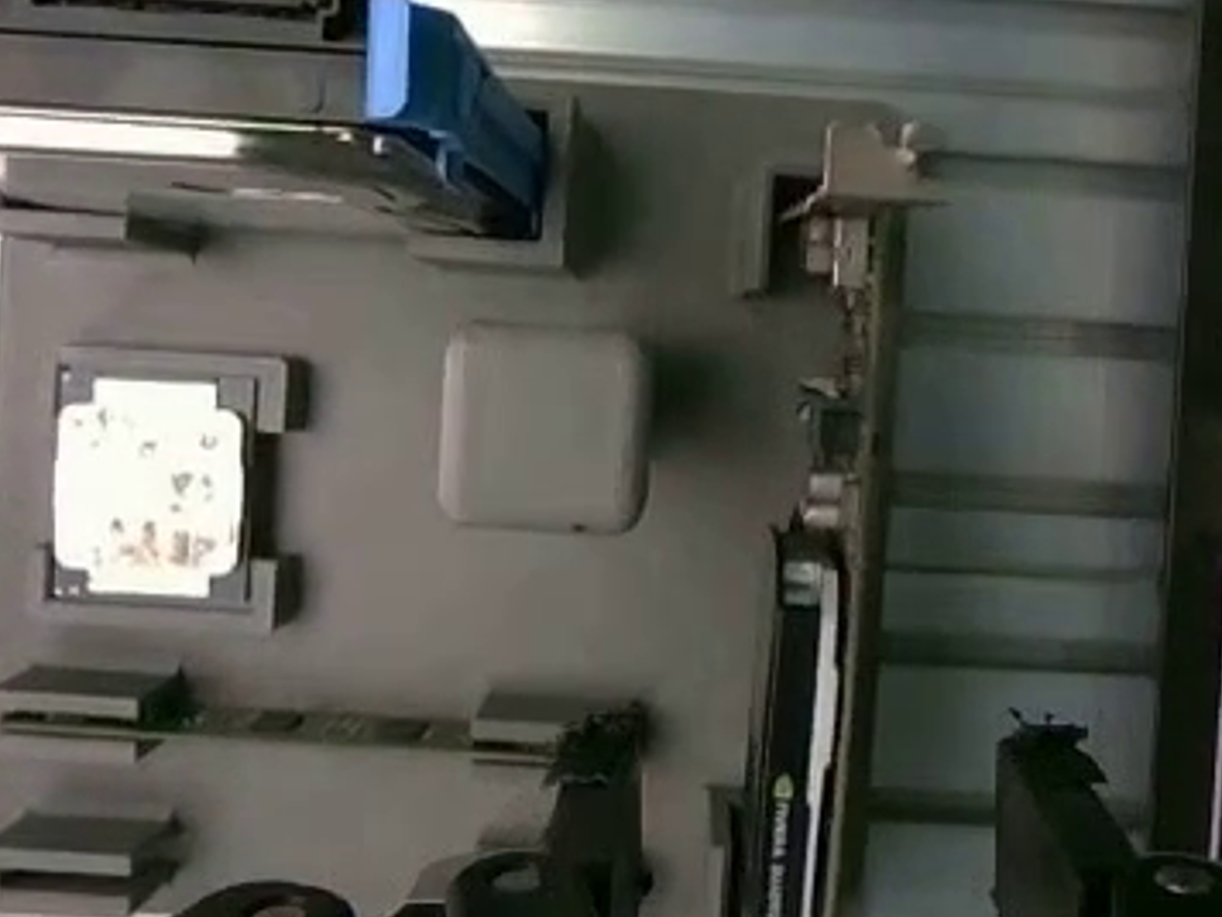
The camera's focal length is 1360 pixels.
Q: Suppose another picture is butted against this photo's right edge. Is the square silver processor chip at [149, 455] nearer that shared border than the opposite edge?
A: No
Q: Say the square silver processor chip at [149, 455] is blown rightward. Does it drift toward the edge or the middle of the image?
A: The middle
